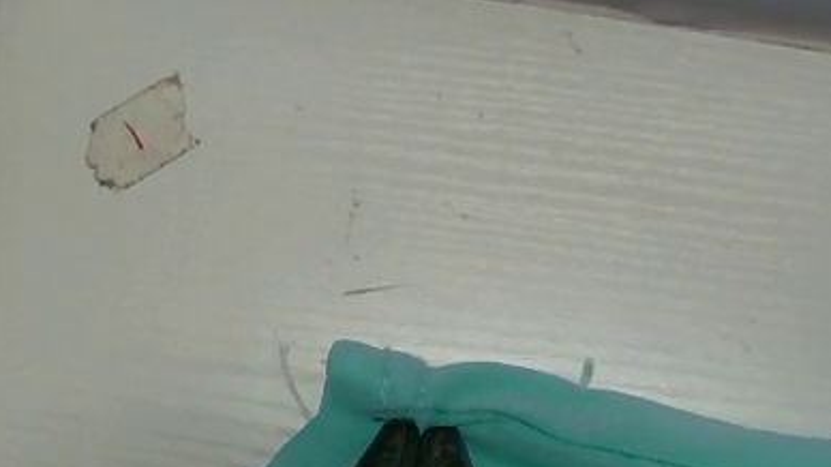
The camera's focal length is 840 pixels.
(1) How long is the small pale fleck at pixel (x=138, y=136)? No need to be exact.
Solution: 1 inch
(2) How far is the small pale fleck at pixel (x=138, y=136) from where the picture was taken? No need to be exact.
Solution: 8 inches
